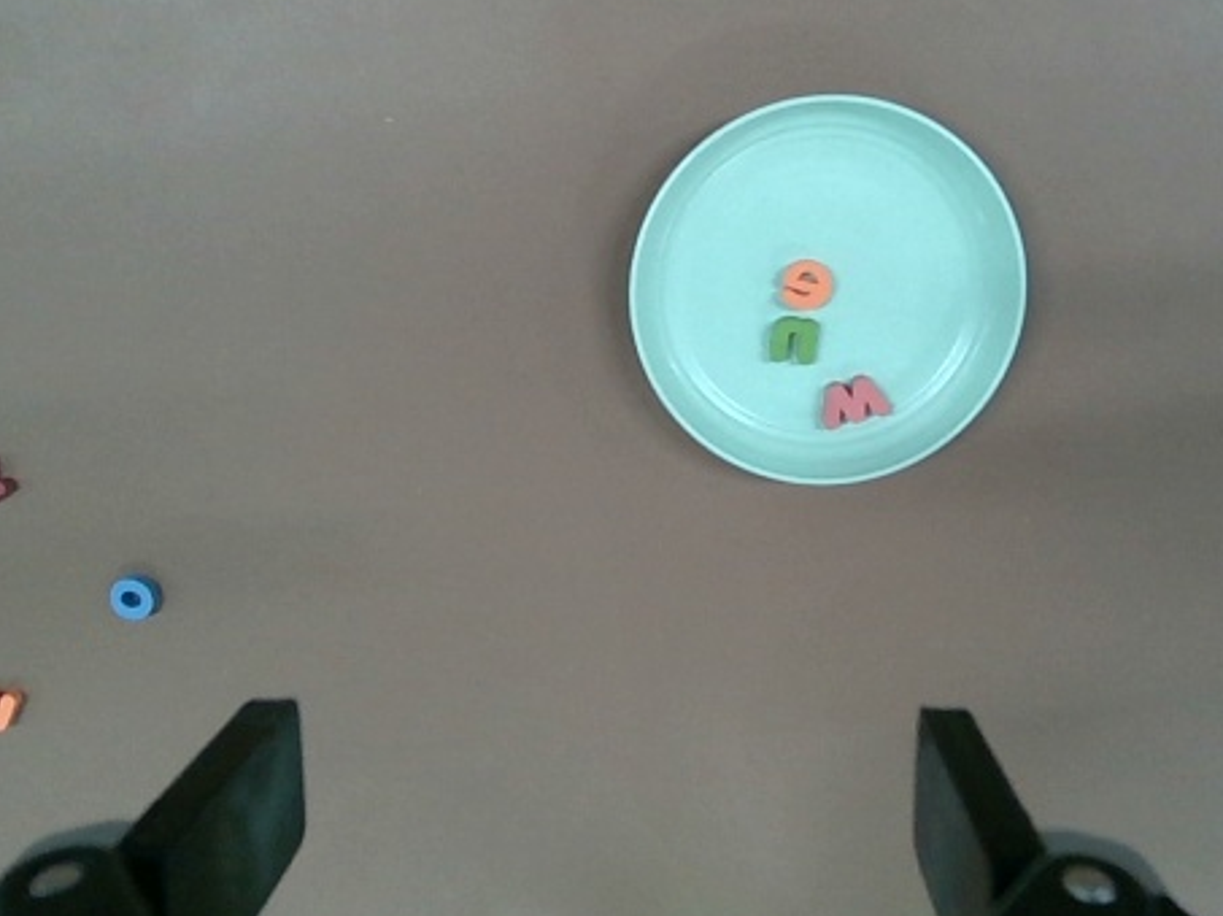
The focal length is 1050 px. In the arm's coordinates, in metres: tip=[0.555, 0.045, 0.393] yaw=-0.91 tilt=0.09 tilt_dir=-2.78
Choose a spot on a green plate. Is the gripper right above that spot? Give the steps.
Green plate: pixel (735, 239)
Going straight down, the gripper lands at: (678, 312)
Offset right in the picture ≈ 0.029 m
Offset up in the picture ≈ 0.038 m
Picture right, in the arm's axes = (cos(yaw), sin(yaw)) = (cos(-0.91), sin(-0.91)) = (0.614, -0.790)
Picture up, in the arm's axes = (-sin(yaw), cos(yaw)) = (0.790, 0.614)
Move = offset right * picture right + offset up * picture up = 0.029 * (0.614, -0.790) + 0.038 * (0.790, 0.614) = (0.048, 0.000) m
New position = tip + move = (0.555, 0.045) + (0.048, 0.000) = (0.603, 0.045) m
Length of the move = sqrt(0.048^2 + 0.000^2) = 0.048 m
Lined up (within 0.02 m)? 0.048 >= 0.02, so no
